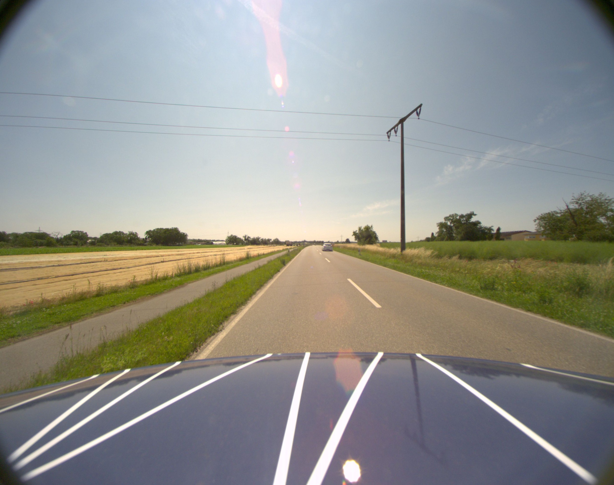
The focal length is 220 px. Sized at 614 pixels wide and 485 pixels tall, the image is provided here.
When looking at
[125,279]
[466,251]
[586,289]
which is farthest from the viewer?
[466,251]

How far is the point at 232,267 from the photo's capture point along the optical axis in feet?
59.5

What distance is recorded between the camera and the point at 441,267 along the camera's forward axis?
37.4ft

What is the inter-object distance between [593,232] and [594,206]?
7.96m

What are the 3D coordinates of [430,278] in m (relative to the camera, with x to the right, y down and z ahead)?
(5.24, 1.43, 9.24)

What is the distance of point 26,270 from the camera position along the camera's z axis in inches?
828

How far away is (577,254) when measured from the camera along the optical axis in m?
15.2

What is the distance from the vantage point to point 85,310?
264 inches

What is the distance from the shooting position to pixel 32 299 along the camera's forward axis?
8657 millimetres

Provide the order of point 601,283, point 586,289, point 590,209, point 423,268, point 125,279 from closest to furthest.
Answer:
point 586,289
point 601,283
point 423,268
point 125,279
point 590,209

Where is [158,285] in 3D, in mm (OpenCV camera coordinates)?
(-7440, 2036, 10696)

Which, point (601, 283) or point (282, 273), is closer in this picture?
point (601, 283)

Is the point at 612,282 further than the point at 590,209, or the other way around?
the point at 590,209

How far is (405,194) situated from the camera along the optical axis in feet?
57.8

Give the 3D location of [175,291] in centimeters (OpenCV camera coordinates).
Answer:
(-607, 214, 988)

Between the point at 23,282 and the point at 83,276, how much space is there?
2.71 meters

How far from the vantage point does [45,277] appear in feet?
50.7

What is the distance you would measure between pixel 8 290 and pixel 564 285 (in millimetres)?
23188

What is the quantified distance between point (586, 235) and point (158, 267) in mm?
55114

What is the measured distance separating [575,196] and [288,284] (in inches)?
2148

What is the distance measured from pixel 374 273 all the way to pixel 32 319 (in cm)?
1264

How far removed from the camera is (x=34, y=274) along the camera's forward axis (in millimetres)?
17734

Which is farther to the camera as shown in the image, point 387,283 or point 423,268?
point 423,268
